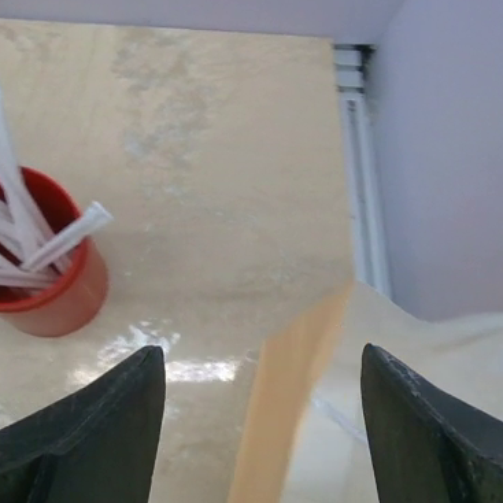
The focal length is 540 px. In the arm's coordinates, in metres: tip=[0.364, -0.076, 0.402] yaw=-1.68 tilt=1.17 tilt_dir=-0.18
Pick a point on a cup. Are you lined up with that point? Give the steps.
Cup: pixel (62, 307)
Where the gripper would land if lowered vertically: (196, 422)
Error right in the image ≈ -0.114 m
Error up in the image ≈ 0.082 m
Image right, in the arm's axes = (cos(yaw), sin(yaw)) = (cos(-1.68), sin(-1.68)) = (-0.109, -0.994)
Image up, in the arm's axes = (-sin(yaw), cos(yaw)) = (0.994, -0.109)
Move = error right × image right + error up × image up = -0.114 × (-0.109, -0.994) + 0.082 × (0.994, -0.109) = (0.094, 0.104) m
Goal = tip + move = (0.364, -0.076) + (0.094, 0.104) = (0.458, 0.028) m
Distance to move = √(0.094² + 0.104²) = 0.140 m
Lined up (within 0.02 m)? 0.140 ≥ 0.02, so no
